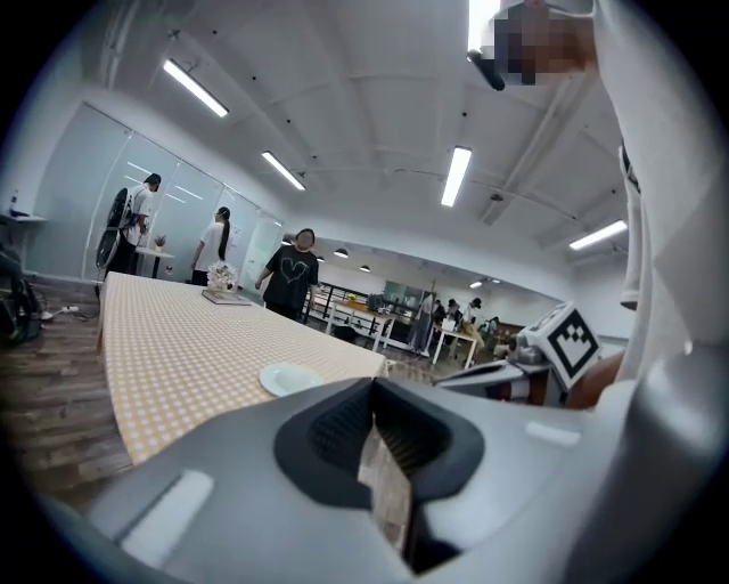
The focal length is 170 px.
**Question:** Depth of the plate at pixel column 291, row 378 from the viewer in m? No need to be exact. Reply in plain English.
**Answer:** Maybe 0.4 meters.

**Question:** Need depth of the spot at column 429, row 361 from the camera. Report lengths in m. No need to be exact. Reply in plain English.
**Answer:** The spot at column 429, row 361 sits about 3.3 meters away.

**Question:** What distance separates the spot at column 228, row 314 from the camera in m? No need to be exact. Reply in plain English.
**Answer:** The spot at column 228, row 314 sits about 0.6 meters away.

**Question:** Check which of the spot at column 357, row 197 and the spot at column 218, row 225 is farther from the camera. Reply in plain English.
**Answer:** I'd go with the spot at column 357, row 197.

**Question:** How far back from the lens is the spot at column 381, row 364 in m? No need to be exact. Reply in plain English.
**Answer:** The depth is 0.7 meters.

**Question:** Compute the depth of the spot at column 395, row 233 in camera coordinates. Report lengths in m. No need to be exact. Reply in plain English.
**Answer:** Somewhere near 3.9 meters.

